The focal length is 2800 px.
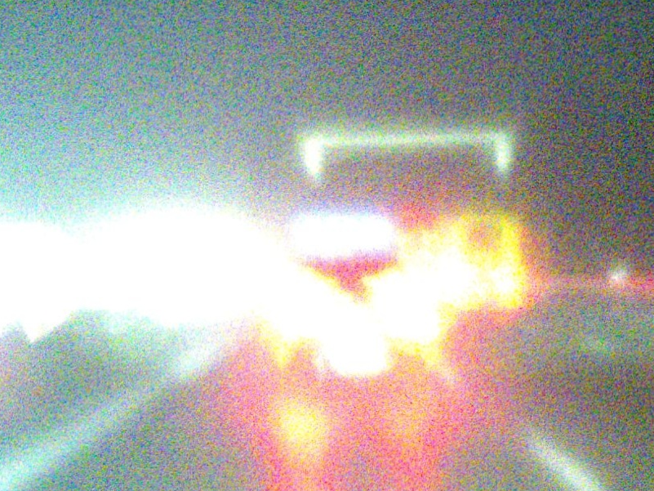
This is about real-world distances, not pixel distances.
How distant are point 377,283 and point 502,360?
5.32 feet

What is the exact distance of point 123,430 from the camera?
26.2 metres

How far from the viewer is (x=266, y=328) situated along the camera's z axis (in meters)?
30.8

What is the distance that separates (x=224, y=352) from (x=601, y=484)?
11.8m

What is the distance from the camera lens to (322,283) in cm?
3092

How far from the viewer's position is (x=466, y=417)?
1214 inches

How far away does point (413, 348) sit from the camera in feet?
101

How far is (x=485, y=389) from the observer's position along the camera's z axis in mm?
30898

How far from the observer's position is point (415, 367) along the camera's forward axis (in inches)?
1208

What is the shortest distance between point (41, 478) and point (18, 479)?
66 cm

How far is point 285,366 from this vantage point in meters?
30.8

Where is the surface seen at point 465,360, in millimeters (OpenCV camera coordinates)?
(1531, 1263, 30887)

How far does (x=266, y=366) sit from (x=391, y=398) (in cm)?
143

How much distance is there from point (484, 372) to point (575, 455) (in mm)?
8684

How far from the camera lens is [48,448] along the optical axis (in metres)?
21.7

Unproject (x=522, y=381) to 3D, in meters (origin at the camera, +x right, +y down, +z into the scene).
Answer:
(2.15, 1.48, 30.83)

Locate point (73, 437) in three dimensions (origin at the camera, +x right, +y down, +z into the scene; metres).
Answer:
(-2.13, 1.60, 23.46)
